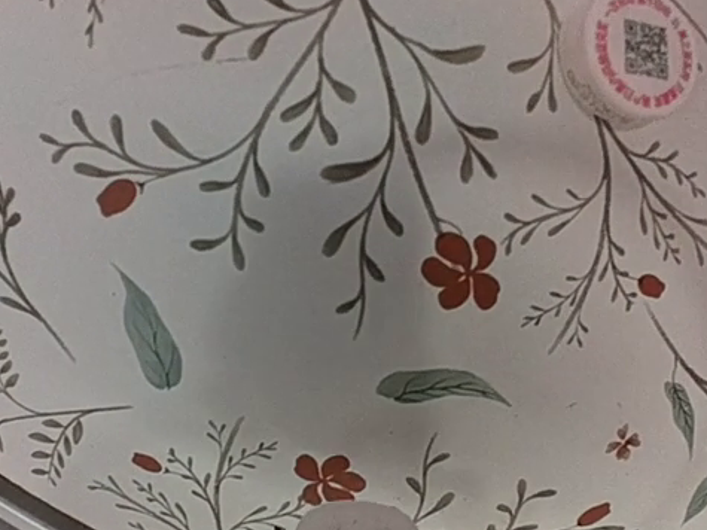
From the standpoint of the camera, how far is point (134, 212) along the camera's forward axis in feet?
0.344

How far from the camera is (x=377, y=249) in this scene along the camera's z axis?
0.107 m

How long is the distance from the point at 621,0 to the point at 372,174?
0.209 feet

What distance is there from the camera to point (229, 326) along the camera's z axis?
0.111m

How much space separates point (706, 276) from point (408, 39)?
0.303 feet

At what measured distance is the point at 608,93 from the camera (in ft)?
0.290

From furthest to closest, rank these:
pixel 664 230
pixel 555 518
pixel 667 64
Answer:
pixel 555 518 → pixel 664 230 → pixel 667 64

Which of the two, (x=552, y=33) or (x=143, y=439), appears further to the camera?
(x=143, y=439)

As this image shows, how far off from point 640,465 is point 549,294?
6.4 cm

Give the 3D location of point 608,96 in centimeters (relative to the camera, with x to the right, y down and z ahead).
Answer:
(5.1, -3.4, 8.9)

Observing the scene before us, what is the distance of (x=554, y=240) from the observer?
0.106 meters

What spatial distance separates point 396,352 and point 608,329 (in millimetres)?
52

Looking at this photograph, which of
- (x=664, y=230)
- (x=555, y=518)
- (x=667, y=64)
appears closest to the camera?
(x=667, y=64)

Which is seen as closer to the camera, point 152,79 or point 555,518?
point 152,79

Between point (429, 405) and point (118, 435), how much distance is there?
81mm

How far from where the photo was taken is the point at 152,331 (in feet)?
0.366

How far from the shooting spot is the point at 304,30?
0.096 meters

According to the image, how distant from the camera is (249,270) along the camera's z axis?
10.8cm

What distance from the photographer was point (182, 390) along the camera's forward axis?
115mm

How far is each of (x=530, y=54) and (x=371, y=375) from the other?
7.9cm

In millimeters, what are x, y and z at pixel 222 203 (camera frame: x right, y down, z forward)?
(-28, -13, 104)

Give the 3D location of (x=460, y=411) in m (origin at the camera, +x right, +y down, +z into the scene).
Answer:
(0.026, 0.035, 0.116)

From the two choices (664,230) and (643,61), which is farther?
(664,230)
